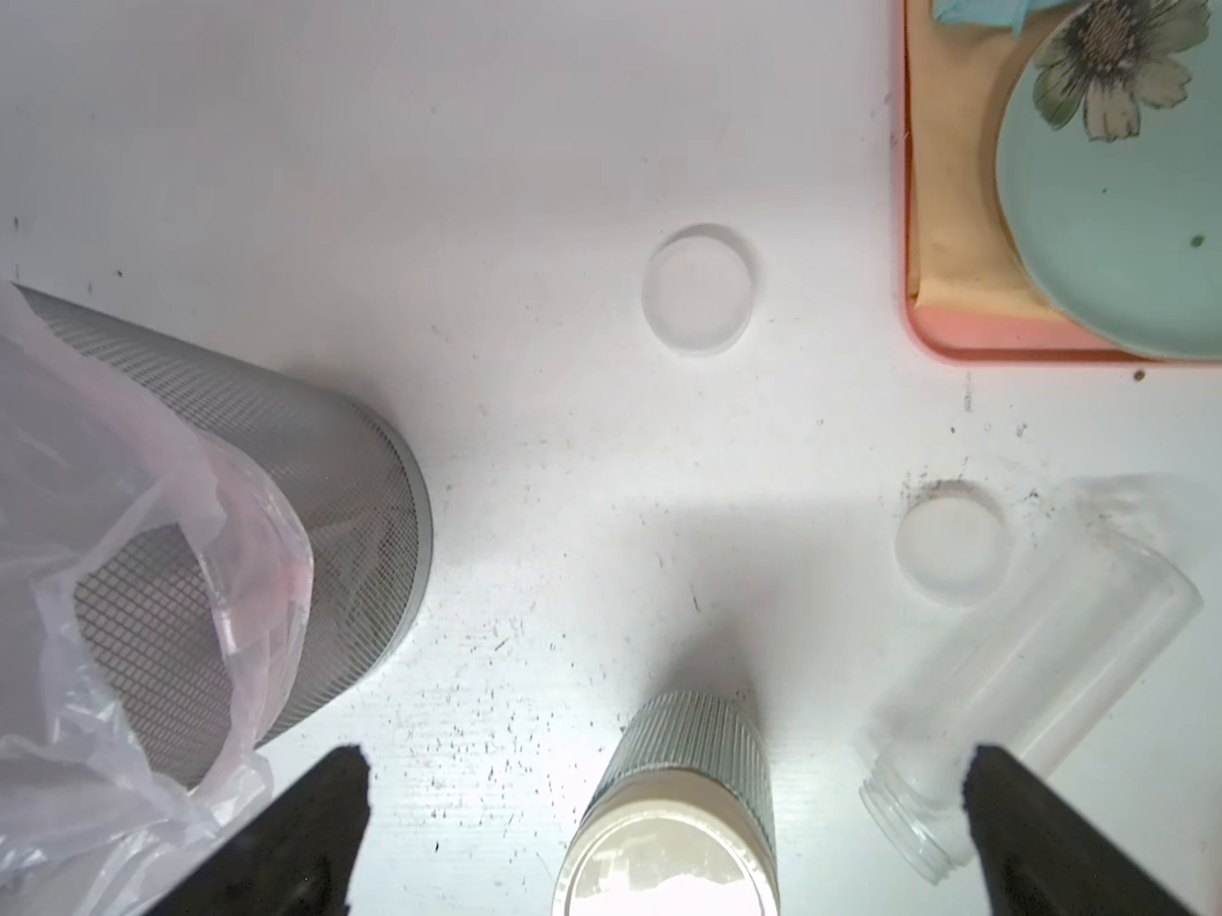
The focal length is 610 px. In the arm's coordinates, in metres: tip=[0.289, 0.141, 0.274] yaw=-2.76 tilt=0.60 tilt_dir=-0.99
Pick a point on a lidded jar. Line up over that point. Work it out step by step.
Lidded jar: pixel (674, 842)
Spot straight below the gripper: (725, 584)
Error right in the image ≈ -0.013 m
Error up in the image ≈ -0.067 m
Image right, in the arm's axes = (cos(yaw), sin(yaw)) = (cos(-2.76), sin(-2.76)) = (-0.928, -0.372)
Image up, in the arm's axes = (-sin(yaw), cos(yaw)) = (0.372, -0.928)
Move = error right * image right + error up * image up = -0.013 * (-0.928, -0.372) + (-0.067) * (0.372, -0.928) = (-0.013, 0.067) m
New position = tip + move = (0.289, 0.141) + (-0.013, 0.067) = (0.276, 0.208) m
Distance to move = sqrt((-0.013)^2 + 0.067^2) = 0.068 m
Already lined up (within 0.02 m)? 0.068 >= 0.02, so no
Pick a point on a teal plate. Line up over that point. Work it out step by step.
Teal plate: pixel (1208, 178)
Spot straight below the gripper: (725, 584)
Error right in the image ≈ 0.260 m
Error up in the image ≈ 0.205 m
Image right, in the arm's axes = (cos(yaw), sin(yaw)) = (cos(-2.76), sin(-2.76)) = (-0.928, -0.372)
Image up, in the arm's axes = (-sin(yaw), cos(yaw)) = (0.372, -0.928)
Move = error right * image right + error up * image up = 0.260 * (-0.928, -0.372) + 0.205 * (0.372, -0.928) = (-0.165, -0.287) m
New position = tip + move = (0.289, 0.141) + (-0.165, -0.287) = (0.124, -0.146) m
Distance to move = sqrt((-0.165)^2 + (-0.287)^2) = 0.331 m
Already lined up (within 0.02 m)? 0.331 >= 0.02, so no
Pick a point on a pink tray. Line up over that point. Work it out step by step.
Pink tray: pixel (998, 338)
Spot straight below the gripper: (725, 584)
Error right in the image ≈ 0.154 m
Error up in the image ≈ 0.130 m
Image right, in the arm's axes = (cos(yaw), sin(yaw)) = (cos(-2.76), sin(-2.76)) = (-0.928, -0.372)
Image up, in the arm's axes = (-sin(yaw), cos(yaw)) = (0.372, -0.928)
Move = error right * image right + error up * image up = 0.154 * (-0.928, -0.372) + 0.130 * (0.372, -0.928) = (-0.095, -0.178) m
New position = tip + move = (0.289, 0.141) + (-0.095, -0.178) = (0.194, -0.037) m
Distance to move = sqrt((-0.095)^2 + (-0.178)^2) = 0.202 m
Already lined up (within 0.02 m)? 0.202 >= 0.02, so no
